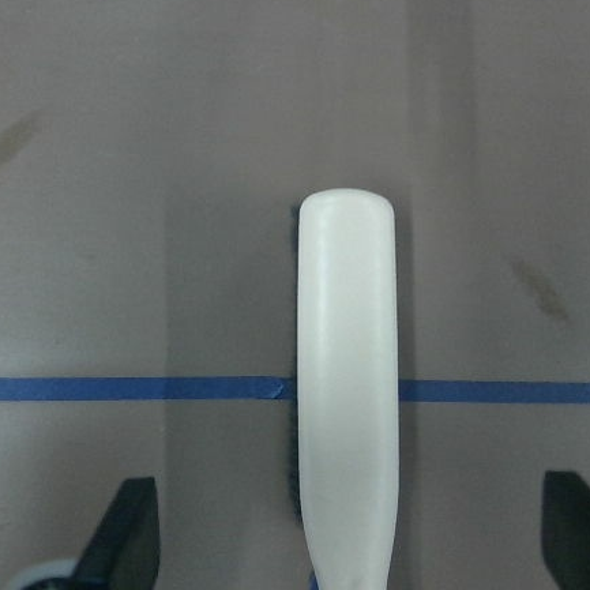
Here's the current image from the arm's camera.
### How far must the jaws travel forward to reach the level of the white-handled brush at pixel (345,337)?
around 8.1 centimeters

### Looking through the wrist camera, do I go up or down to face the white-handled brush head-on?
up

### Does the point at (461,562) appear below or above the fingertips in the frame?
below

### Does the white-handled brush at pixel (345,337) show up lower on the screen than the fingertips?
no

